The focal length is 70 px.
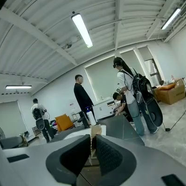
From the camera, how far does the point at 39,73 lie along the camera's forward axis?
2.68 meters

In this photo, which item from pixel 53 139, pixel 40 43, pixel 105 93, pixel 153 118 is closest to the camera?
pixel 53 139

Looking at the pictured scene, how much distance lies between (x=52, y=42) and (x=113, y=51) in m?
2.64

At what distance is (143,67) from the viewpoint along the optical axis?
112.11 inches

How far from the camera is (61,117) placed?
211.1 cm

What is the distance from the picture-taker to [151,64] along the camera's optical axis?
282.1 cm

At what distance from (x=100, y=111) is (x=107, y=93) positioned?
3.118 feet

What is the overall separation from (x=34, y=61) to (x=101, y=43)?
100.86 inches

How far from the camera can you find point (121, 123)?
0.51 metres

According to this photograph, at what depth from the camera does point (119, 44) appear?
274.6 centimetres

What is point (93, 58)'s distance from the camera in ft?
10.86

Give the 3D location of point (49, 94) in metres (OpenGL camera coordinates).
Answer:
(-2.518, -0.066, -3.671)

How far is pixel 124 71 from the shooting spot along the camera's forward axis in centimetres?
105.9

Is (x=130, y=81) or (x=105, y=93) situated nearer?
(x=130, y=81)

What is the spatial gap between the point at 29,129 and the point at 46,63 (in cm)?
381.6

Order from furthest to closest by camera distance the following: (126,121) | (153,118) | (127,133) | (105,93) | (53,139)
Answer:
1. (105,93)
2. (153,118)
3. (53,139)
4. (126,121)
5. (127,133)

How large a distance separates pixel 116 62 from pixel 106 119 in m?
0.95

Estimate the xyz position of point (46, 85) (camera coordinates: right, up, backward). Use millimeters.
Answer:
(-2699, 486, -3715)

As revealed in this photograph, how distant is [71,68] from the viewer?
3243 mm

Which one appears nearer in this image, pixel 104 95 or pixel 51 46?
pixel 51 46

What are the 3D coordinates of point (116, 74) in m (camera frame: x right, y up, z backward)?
(1.074, 0.876, -3.164)

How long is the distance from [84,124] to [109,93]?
2.69 meters

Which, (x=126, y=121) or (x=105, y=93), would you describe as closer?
(x=126, y=121)
